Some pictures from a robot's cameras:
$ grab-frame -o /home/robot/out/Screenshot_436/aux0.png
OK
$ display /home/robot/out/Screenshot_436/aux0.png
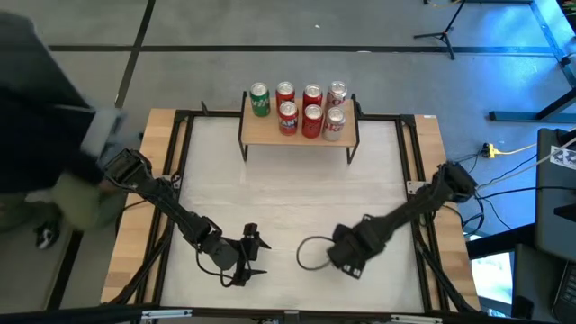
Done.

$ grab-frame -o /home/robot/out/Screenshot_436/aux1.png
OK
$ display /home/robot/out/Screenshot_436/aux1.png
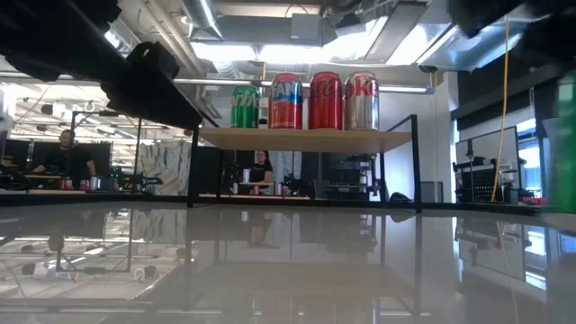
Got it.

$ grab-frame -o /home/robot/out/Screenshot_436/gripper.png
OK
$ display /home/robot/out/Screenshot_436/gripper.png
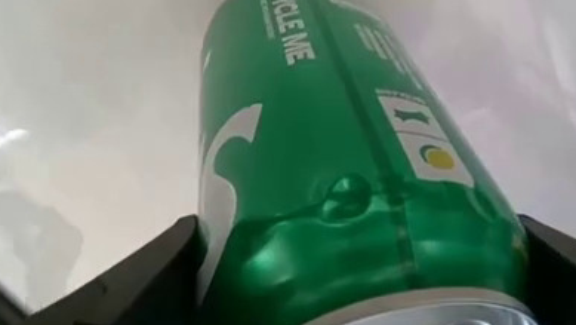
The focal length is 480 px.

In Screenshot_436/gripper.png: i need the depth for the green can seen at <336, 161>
Somewhere near 7.9 cm.
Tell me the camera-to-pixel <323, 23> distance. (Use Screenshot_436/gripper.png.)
Roughly 11.4 cm from the viewpoint.
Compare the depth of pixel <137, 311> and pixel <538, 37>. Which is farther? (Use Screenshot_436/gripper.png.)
The more distant is pixel <538, 37>.
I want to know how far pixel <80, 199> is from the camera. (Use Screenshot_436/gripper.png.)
Looks like 20.8 cm.
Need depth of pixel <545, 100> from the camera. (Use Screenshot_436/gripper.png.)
Roughly 18.6 cm from the viewpoint.
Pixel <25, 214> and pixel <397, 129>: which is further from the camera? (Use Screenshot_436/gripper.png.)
Looks like pixel <25, 214>.
